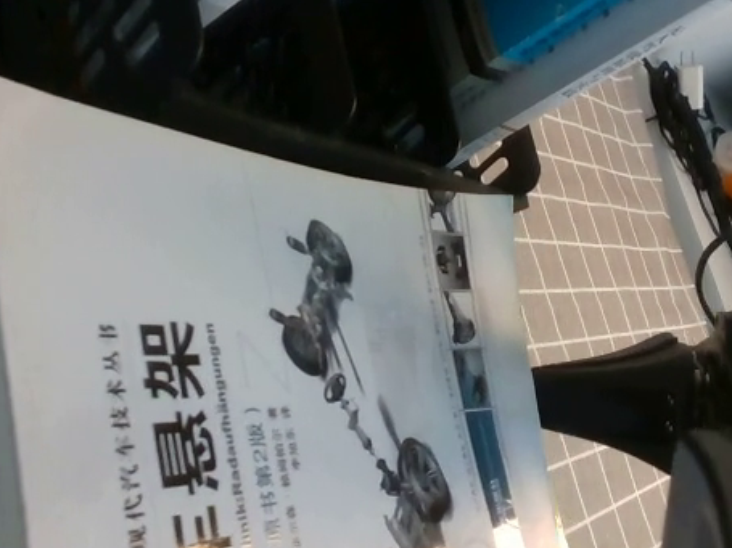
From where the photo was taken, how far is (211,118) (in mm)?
336

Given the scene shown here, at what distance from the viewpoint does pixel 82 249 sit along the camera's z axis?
28.0 cm

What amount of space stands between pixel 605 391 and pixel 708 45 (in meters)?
0.963

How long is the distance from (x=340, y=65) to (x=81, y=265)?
6.07 inches

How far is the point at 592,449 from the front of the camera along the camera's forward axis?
0.685m

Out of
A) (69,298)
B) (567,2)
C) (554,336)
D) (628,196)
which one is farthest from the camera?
(628,196)

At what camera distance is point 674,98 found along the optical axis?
118.7 centimetres

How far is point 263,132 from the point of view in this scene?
1.169ft

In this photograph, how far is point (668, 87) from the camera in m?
1.195

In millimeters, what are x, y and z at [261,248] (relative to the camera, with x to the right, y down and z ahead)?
(-37, -9, 343)

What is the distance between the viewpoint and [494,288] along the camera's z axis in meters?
0.468

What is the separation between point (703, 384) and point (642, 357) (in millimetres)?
31

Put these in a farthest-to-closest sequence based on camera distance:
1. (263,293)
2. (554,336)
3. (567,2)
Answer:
(554,336) → (567,2) → (263,293)

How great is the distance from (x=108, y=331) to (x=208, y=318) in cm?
4.0

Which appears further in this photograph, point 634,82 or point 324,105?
point 634,82

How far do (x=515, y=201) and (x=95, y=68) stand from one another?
0.253 meters

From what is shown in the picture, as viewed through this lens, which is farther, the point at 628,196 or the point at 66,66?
the point at 628,196

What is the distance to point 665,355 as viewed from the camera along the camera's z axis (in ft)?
1.428

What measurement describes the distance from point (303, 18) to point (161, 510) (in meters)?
0.217

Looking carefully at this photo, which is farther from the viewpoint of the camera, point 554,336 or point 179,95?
point 554,336

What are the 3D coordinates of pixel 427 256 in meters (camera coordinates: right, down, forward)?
(0.027, -0.008, 0.431)

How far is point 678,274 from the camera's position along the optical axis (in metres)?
1.021

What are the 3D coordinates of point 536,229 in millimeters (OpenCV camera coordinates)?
(138, -36, 783)
